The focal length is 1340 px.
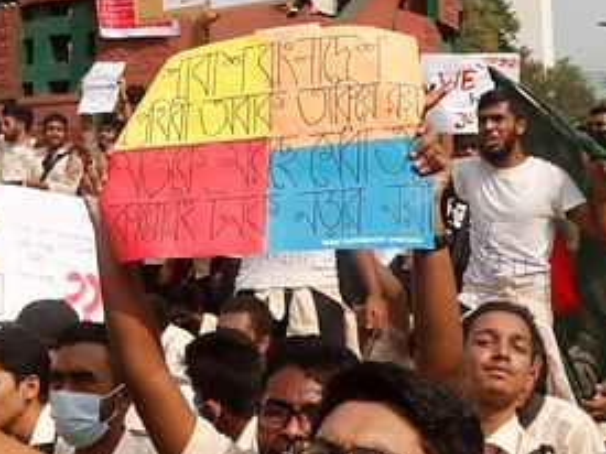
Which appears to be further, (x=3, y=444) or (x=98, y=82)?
(x=98, y=82)

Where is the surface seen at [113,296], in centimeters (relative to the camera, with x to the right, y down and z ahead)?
(-47, 17, 331)

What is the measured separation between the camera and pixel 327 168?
363 centimetres

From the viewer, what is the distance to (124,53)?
14.3m

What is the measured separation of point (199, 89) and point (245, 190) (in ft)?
1.10

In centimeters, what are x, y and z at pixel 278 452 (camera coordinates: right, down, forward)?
(-6, 57, 345)

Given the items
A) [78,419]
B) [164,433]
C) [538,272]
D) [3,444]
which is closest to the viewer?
[3,444]

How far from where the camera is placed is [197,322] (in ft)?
26.4

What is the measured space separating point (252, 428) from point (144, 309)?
0.91m

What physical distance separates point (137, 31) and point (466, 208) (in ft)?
26.4

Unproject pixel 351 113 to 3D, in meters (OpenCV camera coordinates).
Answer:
(0.13, -0.31, 3.59)

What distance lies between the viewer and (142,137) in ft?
12.3

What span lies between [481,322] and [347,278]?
113 inches

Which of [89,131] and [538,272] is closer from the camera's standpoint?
[538,272]

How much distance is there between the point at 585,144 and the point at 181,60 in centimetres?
358

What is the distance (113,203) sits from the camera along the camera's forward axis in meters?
3.60

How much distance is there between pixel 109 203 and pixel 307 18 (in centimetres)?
1013

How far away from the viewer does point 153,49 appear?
14.3 m

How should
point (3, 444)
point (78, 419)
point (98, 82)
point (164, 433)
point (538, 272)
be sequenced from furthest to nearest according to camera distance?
point (98, 82) > point (538, 272) > point (78, 419) > point (164, 433) > point (3, 444)

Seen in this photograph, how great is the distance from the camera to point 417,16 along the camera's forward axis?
14.5 m

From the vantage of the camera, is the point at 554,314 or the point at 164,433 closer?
the point at 164,433

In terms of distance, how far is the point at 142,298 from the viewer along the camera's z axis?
10.9 ft

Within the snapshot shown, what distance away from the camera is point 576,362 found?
771 cm
